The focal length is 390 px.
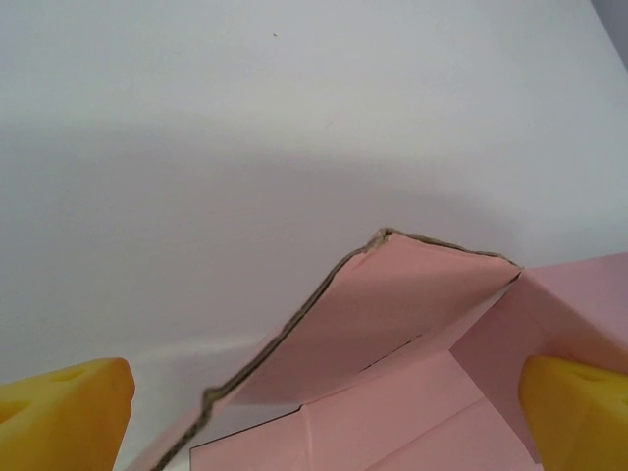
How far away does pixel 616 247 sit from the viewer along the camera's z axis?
0.39m

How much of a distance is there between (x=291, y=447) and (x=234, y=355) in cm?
5.2

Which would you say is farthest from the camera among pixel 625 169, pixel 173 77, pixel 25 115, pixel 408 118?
pixel 625 169

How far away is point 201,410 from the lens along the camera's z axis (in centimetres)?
17.1

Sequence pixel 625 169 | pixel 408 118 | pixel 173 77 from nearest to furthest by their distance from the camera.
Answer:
1. pixel 173 77
2. pixel 408 118
3. pixel 625 169

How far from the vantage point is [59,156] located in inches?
7.04

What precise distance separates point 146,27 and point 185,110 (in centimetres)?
5.7

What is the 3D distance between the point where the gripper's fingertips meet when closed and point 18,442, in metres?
0.06

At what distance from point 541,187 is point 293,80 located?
0.26 metres

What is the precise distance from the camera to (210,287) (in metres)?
0.19

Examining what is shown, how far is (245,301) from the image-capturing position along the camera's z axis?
19.7 cm

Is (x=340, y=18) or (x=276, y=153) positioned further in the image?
(x=340, y=18)

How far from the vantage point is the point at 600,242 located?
375 millimetres

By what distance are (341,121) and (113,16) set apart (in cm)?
15.1

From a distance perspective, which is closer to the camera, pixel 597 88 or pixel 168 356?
pixel 168 356

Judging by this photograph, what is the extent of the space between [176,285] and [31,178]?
7.9 cm

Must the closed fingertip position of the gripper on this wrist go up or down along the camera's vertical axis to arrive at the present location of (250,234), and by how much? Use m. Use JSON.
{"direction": "up", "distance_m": 0.035}

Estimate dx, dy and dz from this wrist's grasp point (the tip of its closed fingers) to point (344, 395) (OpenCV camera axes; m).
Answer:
(0.016, 0.050, 0.110)

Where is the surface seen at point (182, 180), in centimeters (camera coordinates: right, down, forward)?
(-6.8, -2.9, 20.3)

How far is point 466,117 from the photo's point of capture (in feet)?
1.12

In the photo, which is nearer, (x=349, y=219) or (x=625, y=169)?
(x=349, y=219)

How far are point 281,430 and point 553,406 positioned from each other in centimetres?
13.5

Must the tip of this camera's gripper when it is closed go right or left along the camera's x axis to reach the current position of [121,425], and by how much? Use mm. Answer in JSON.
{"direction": "left", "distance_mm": 47}

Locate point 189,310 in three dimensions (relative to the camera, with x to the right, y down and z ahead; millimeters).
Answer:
(-58, 36, 183)

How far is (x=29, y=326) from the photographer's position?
0.502 ft

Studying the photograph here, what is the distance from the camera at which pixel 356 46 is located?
30.4 cm

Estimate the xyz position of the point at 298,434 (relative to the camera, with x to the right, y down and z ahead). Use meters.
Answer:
(-0.006, 0.097, 0.187)
